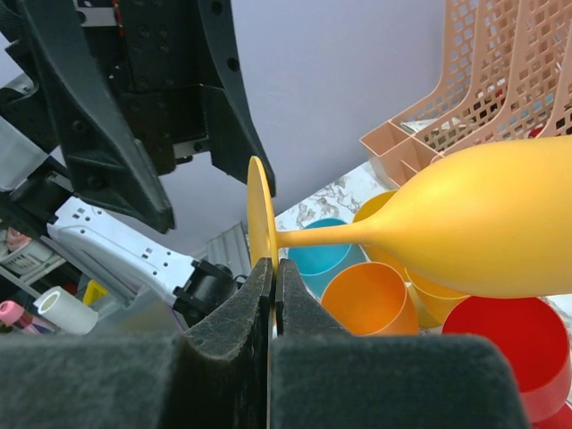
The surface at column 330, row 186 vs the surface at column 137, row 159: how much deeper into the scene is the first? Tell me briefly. It's 632 mm deeper.
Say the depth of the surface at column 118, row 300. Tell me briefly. Its depth is about 874 mm.
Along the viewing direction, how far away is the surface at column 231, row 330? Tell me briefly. I'd say 80 mm.
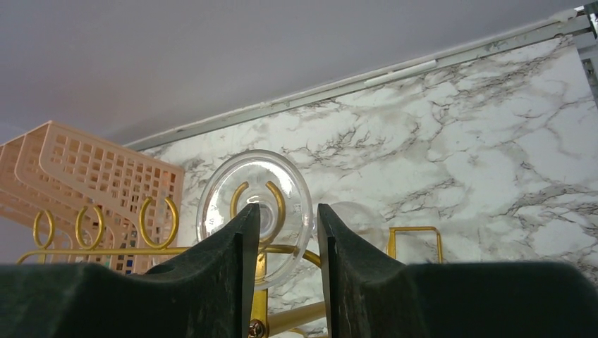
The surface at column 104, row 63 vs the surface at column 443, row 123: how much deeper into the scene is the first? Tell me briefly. It's 76 mm deeper.
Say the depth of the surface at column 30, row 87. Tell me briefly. Its depth is about 611 mm.
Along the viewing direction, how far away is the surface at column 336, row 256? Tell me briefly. I'd say 88 mm.
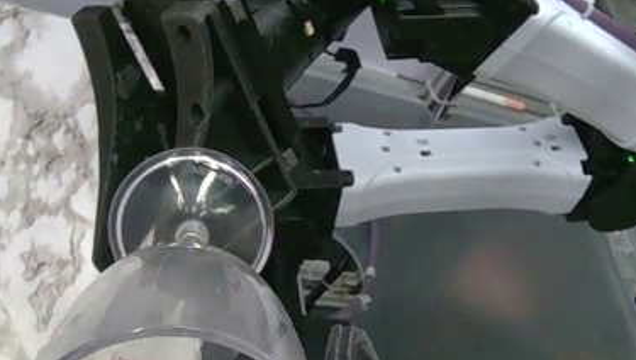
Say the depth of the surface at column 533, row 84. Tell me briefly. Its depth is about 460 mm.
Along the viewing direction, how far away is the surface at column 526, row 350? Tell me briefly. I'd say 695 mm.
